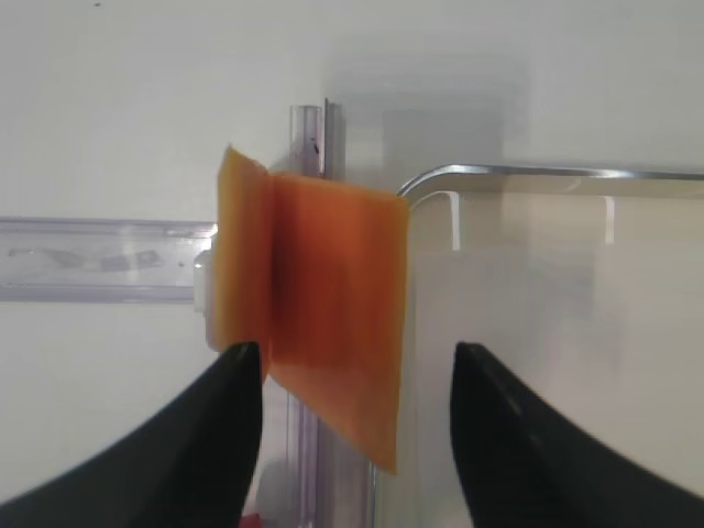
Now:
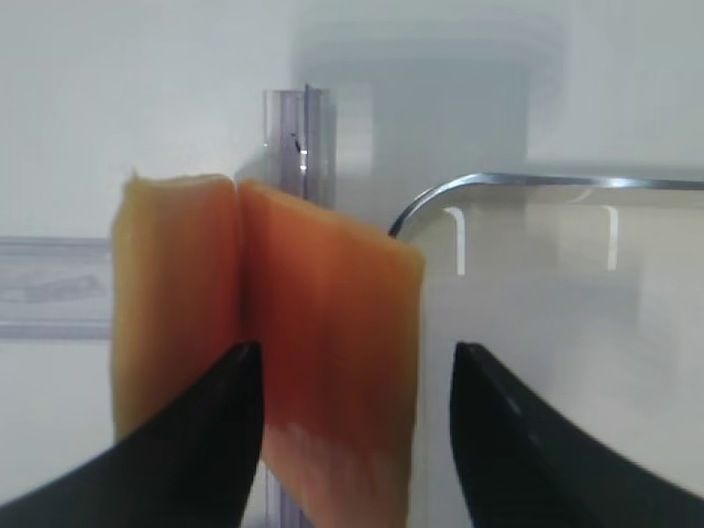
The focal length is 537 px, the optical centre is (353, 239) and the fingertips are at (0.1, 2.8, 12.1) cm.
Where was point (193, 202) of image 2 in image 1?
[256, 178]
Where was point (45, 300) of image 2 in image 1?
[117, 270]
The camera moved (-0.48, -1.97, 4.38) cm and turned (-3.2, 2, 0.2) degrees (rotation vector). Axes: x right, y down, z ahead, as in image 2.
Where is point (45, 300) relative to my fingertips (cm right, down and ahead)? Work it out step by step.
Same point in image 1: (117, 270)
Lens distortion: small
Corrected for the turn = (117, 270) rotated by (3.2, -2, -0.2) degrees = (95, 241)
Shift in y = 241 - 300 = -59 px
Pixels from centre = 241 - 239 = 2 px
Depth = (focal length × move down - pixels from centre × move ahead) / shift = (537 × (-1.97) - 2 × 4.38) / (-59) = (-1057.89 - 8.76) / (-59) = -1066.65 / (-59) = 18.1 cm
Right of the camera ≈ -10.2 cm
Down from the camera ≈ 2.0 cm
From the fingertips = (right, down, depth) - fingertips = (-10.2, 2.0, 18.1) - (0.1, 2.8, 12.1) = (-10.3, -0.8, 6.0) cm
Would closing now pinch that exact spot? no
